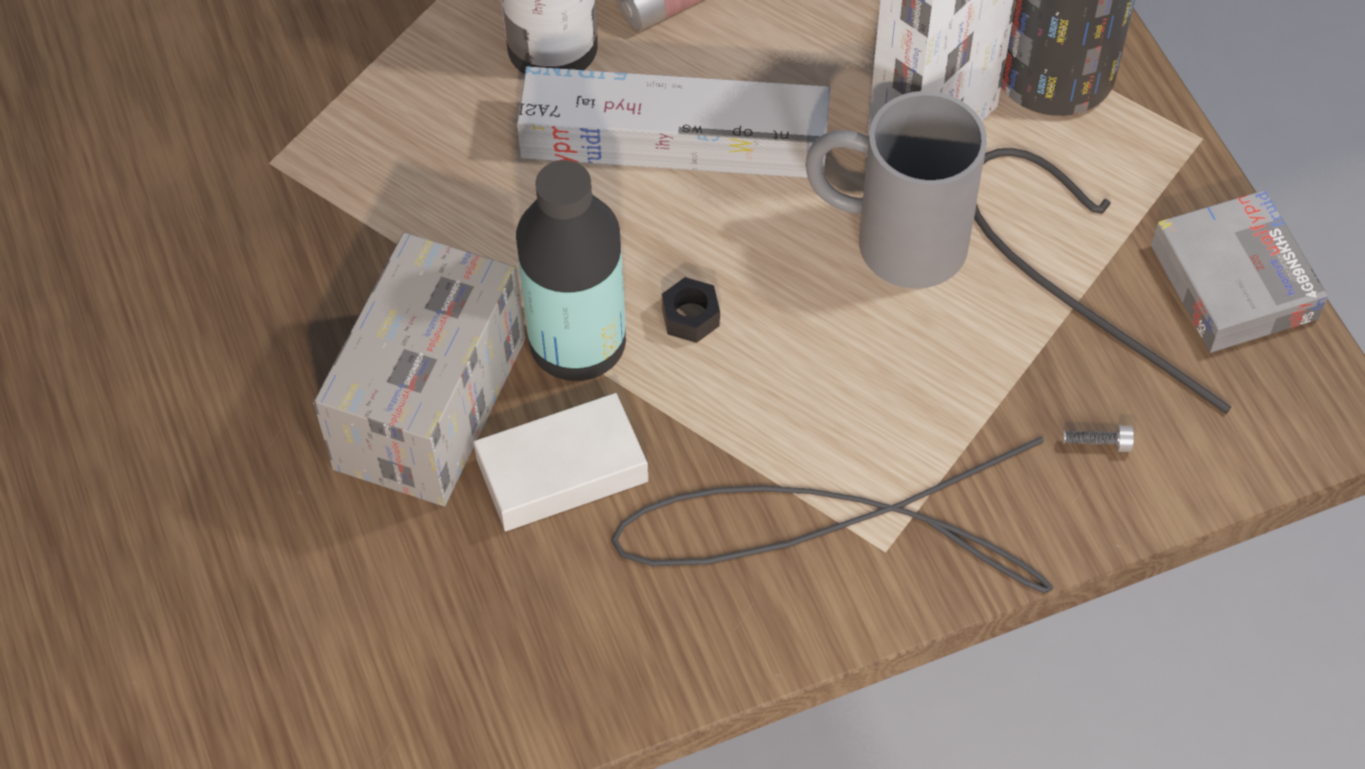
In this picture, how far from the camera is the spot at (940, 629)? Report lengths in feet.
4.1
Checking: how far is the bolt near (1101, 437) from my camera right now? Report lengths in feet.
4.2
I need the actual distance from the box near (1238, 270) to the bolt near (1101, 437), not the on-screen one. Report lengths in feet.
0.5
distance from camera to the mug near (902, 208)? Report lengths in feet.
4.2
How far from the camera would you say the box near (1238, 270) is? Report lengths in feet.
4.4
